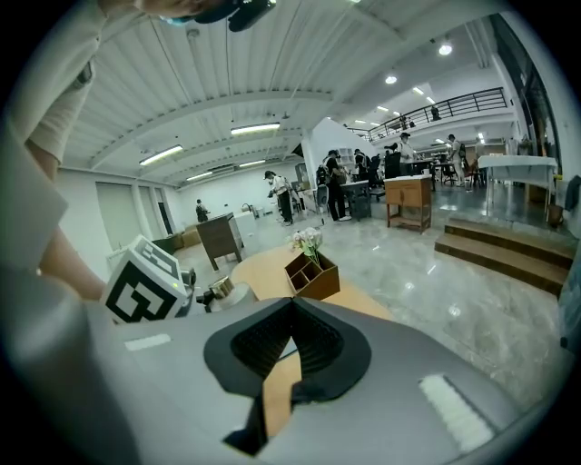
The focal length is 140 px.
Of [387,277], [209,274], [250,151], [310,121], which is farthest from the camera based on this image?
[250,151]

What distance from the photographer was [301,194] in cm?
443.7

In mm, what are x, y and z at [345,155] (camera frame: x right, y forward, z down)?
(1852, 4252, -2598)

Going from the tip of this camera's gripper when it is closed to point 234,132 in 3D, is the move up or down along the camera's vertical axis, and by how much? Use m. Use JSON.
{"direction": "up", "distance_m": 2.230}

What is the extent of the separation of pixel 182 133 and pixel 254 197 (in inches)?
114.49

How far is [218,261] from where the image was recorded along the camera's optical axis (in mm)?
2248

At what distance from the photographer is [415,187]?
128.9 cm

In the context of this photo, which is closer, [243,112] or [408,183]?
[408,183]

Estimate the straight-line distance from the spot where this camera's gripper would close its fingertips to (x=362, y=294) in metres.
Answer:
0.44

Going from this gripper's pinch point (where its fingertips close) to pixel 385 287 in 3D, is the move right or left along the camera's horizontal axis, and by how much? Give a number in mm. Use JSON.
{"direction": "right", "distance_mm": 744}

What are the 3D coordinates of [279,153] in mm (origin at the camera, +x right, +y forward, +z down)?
(-455, 4456, -2734)

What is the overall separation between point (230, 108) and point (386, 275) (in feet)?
11.87

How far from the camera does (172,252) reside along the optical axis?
362.8 centimetres

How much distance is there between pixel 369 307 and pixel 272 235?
2.67 meters

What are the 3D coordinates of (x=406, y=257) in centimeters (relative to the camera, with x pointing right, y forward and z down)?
(115.6, 114.2, 27.4)

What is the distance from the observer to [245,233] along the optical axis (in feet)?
10.87

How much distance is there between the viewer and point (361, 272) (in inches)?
46.36

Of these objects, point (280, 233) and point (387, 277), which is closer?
point (387, 277)

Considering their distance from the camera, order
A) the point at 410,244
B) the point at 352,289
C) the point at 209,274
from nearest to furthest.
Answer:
the point at 352,289 → the point at 410,244 → the point at 209,274

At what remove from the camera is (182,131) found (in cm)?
212.3

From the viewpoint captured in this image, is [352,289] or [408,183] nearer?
[352,289]

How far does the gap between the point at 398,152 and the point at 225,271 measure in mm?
3779

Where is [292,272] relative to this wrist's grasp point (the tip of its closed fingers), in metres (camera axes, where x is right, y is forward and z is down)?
(0.010, 0.496, 0.139)

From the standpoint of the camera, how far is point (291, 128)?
362.1 cm

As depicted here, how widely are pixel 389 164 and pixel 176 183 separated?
21.667 feet

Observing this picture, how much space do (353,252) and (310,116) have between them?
354.3 centimetres

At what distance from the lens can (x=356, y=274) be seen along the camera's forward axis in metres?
1.18
